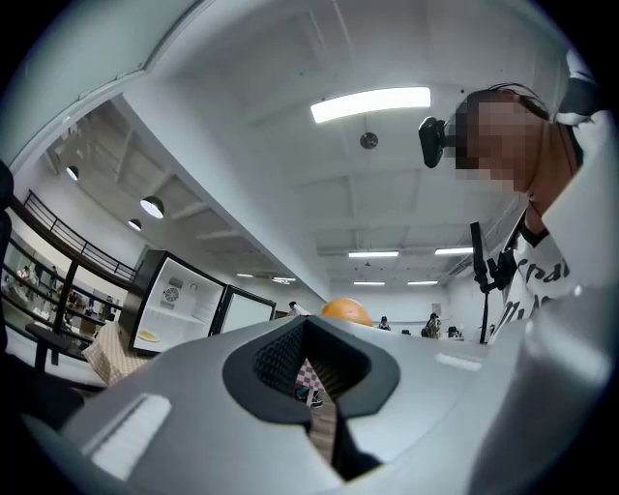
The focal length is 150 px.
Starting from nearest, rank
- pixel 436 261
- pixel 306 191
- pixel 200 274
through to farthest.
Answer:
1. pixel 200 274
2. pixel 306 191
3. pixel 436 261

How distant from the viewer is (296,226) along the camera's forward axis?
11.576ft

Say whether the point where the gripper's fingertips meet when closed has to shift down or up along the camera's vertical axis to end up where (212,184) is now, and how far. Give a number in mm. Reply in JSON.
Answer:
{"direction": "up", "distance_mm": 780}

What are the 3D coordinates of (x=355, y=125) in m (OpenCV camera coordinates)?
(0.746, -1.908, 1.847)

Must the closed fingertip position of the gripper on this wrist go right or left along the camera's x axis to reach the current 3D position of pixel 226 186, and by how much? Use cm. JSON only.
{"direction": "left", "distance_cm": 105.3}

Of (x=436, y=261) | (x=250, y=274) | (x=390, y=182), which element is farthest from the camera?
(x=250, y=274)

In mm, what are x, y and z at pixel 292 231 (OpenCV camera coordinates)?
(-355, -338, 3334)

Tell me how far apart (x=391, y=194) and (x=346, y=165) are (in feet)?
3.893

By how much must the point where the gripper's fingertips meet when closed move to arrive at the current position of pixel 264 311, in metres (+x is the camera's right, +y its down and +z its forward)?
(-0.314, 0.410, 0.846)

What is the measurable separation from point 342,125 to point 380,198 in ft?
5.741

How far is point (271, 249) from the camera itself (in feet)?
8.441

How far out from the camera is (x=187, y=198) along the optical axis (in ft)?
11.637

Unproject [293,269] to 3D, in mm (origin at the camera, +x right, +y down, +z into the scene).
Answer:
(-338, 542, 3373)

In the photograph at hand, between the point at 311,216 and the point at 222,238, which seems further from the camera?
the point at 222,238

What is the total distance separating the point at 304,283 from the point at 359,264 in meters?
2.409

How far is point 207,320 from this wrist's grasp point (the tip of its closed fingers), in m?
0.894

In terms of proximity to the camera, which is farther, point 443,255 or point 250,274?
point 250,274

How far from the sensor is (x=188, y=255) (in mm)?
5032

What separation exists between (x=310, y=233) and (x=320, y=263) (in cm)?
140.5

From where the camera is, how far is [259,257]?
19.158 feet

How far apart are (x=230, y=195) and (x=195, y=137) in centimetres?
83.0

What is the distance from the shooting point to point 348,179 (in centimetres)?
274.0

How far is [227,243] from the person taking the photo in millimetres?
5220

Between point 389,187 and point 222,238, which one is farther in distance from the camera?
point 222,238

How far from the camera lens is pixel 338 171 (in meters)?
2.639

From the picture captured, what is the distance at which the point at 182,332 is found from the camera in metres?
0.645

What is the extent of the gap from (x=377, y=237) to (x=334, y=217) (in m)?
1.464
